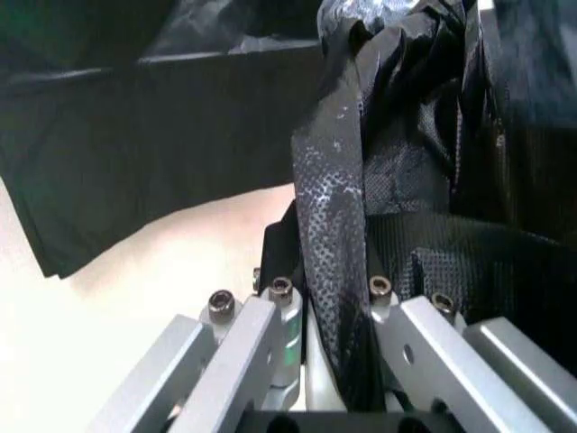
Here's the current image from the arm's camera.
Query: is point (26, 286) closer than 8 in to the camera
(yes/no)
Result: no
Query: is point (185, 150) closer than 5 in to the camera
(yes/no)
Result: no
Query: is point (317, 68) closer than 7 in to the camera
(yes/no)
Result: no
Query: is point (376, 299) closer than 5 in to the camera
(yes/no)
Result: yes
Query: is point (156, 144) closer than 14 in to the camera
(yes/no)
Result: yes
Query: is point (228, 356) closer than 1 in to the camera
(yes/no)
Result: no
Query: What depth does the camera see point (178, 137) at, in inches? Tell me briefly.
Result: 11.4 in.
